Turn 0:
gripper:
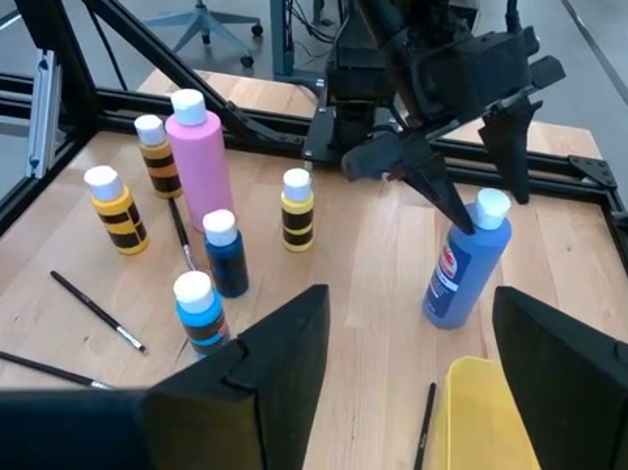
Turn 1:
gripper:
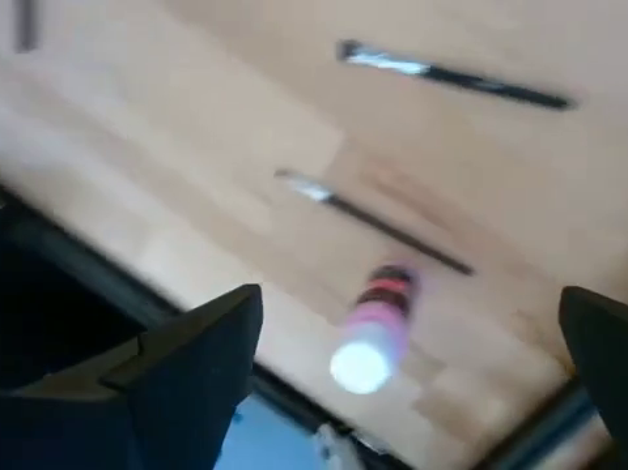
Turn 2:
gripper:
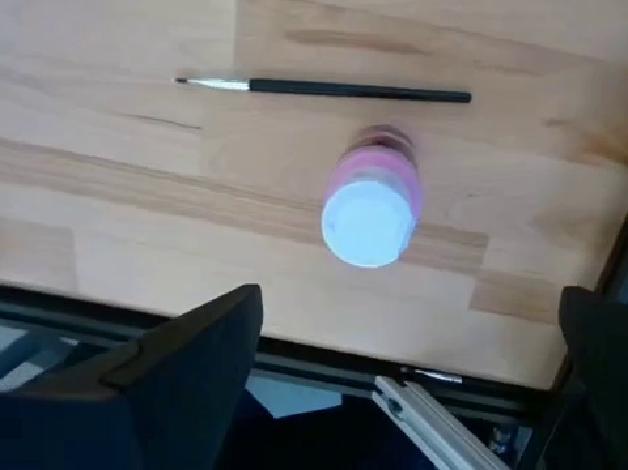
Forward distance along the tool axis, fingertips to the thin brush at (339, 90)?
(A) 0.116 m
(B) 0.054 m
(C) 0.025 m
(A)
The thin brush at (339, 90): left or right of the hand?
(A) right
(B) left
(B)
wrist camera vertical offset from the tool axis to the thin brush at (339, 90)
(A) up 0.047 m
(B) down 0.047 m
(A)
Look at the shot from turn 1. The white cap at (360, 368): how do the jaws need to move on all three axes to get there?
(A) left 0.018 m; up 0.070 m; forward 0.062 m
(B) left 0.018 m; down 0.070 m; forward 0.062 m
(B)
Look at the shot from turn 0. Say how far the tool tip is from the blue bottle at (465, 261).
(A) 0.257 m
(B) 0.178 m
(A)
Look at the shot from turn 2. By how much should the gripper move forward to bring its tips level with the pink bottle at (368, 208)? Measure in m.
0.019 m
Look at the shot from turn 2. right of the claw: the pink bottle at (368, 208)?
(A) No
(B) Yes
(A)
